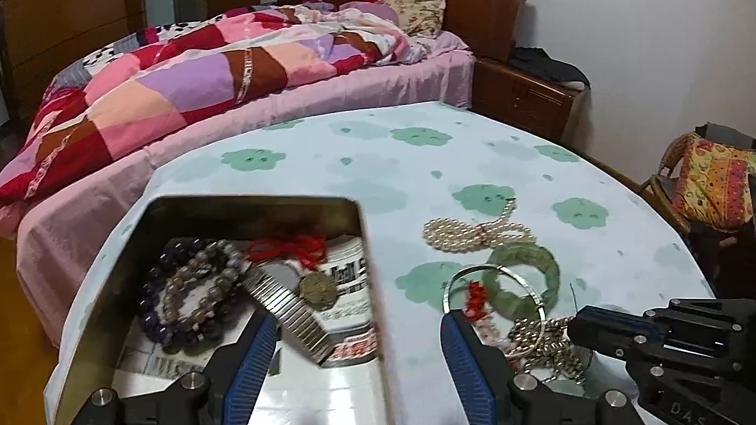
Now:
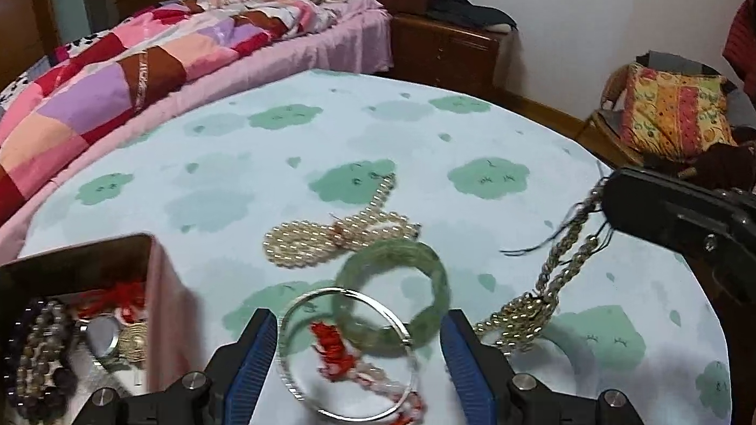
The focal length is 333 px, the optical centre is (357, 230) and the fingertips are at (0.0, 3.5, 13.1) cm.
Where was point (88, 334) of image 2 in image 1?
[269, 273]
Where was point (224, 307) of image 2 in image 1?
[395, 272]
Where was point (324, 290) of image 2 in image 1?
[480, 268]
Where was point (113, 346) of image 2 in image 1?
[294, 288]
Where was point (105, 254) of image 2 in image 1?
[289, 209]
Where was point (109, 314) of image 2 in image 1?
[282, 262]
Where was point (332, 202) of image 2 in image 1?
[471, 210]
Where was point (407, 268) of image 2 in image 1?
[527, 266]
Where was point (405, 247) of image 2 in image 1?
[531, 249]
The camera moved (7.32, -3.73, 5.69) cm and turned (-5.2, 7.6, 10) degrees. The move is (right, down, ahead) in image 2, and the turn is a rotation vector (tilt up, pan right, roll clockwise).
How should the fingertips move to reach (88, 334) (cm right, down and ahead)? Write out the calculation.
Match in image 1: (269, 273)
Lens distortion: too large to triangulate
Depth ≈ 13.9 cm
Right of the camera ≈ -15.6 cm
Down from the camera ≈ 6.1 cm
From the fingertips = (right, down, depth) - fingertips = (-15.6, 6.1, 13.9) - (0.0, 3.5, 13.1) = (-15.6, 2.6, 0.8) cm
Between the fingers? no
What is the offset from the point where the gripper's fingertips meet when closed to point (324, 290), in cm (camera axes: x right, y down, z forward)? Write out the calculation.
Match in image 1: (480, 268)
Lens distortion: too large to triangulate
Depth ≈ 17.0 cm
Right of the camera = (x - centre x) × depth / focal length = (324 - 357) × 17.0 / 333 = -1.7 cm
Down from the camera = (y - centre y) × depth / focal length = (290 - 230) × 17.0 / 333 = 3.1 cm
From the fingertips = (right, down, depth) - fingertips = (-1.7, 3.1, 17.0) - (0.0, 3.5, 13.1) = (-1.7, -0.4, 3.9) cm
Between the fingers? no
